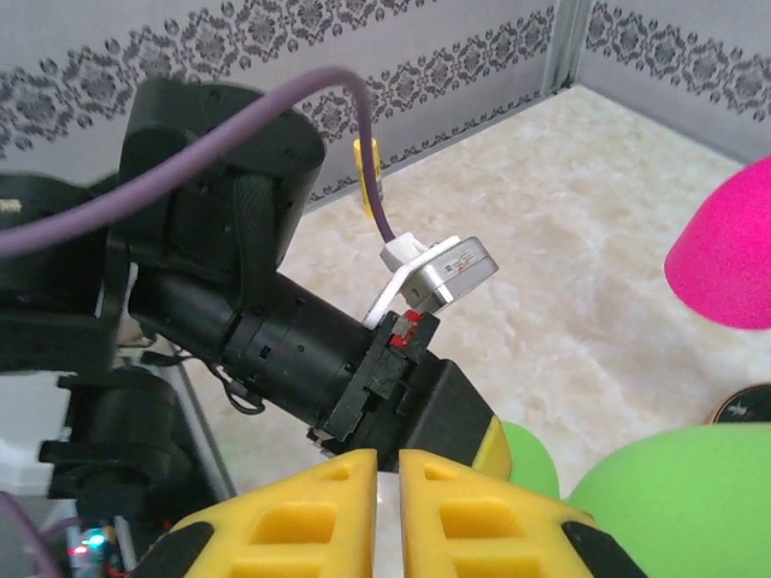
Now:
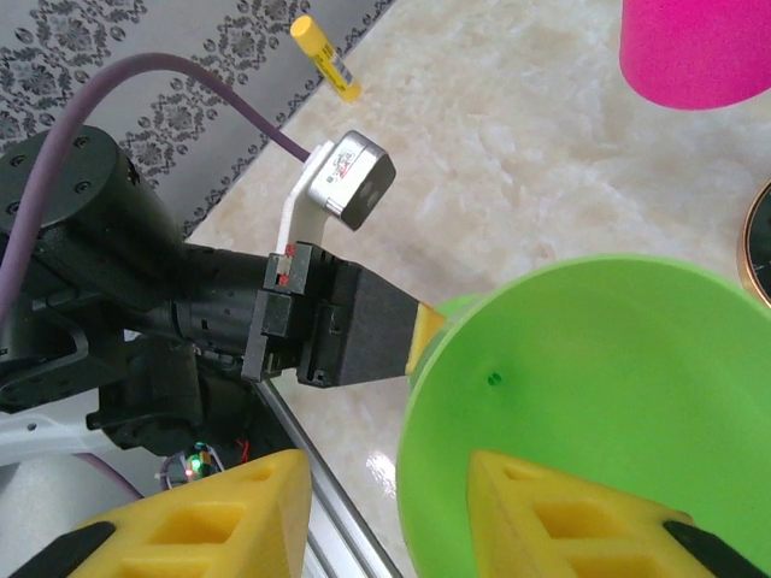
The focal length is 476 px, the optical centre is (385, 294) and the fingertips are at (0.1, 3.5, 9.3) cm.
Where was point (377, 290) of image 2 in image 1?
[460, 388]
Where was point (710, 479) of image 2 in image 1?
out of view
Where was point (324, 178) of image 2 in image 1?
[442, 266]
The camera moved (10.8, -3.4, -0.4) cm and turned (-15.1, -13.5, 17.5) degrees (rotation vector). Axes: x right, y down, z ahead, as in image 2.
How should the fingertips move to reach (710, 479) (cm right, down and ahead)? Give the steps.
In image 1: out of view, so can't triangulate
Depth by eye ≈ 11.4 cm
Right of the camera = (x − centre x) × depth ÷ focal length = (710 − 385) × 11.4 ÷ 476 = 7.8 cm
Down from the camera = (y − centre y) × depth ÷ focal length = (479 − 294) × 11.4 ÷ 476 = 4.4 cm
From the fingertips = (right, down, depth) − fingertips = (7.8, 4.4, 11.4) − (0.1, 3.5, 9.3) = (7.7, 0.9, 2.1) cm
If I closed now, would that point be between the fingertips? no
